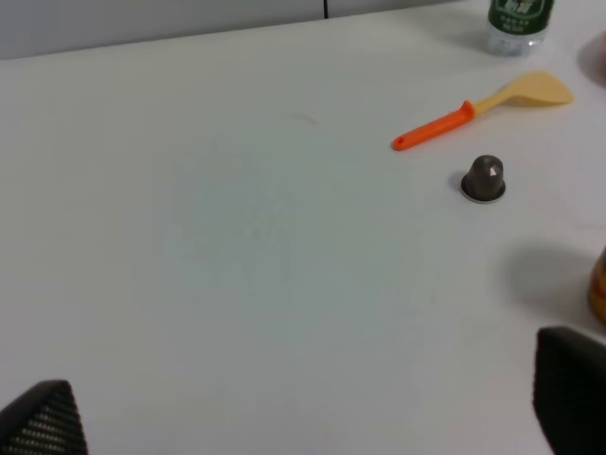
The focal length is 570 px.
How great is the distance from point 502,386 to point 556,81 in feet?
1.059

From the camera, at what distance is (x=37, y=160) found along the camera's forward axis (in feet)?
1.817

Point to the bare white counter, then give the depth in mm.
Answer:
(190, 238), 482 mm

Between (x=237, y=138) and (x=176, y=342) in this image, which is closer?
(x=176, y=342)

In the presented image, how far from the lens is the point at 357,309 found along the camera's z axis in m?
0.427

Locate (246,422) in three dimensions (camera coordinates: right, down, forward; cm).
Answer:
(-3.6, 12.8, 37.6)

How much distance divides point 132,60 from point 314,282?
37.1 centimetres

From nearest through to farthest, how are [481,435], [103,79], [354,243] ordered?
[481,435]
[354,243]
[103,79]

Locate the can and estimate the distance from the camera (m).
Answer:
(598, 285), 0.403 m

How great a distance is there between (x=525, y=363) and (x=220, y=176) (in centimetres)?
29.6

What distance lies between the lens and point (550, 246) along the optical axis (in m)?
0.454

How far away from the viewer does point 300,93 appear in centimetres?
59.2

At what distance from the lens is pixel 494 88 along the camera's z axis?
1.874ft

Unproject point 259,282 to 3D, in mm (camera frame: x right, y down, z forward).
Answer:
(-33, 46, 448)

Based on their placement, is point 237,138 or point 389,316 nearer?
point 389,316

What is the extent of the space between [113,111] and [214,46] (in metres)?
0.143

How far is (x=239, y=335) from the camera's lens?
41.9cm

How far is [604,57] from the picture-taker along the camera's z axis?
59.4 cm

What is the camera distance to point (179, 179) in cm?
52.7
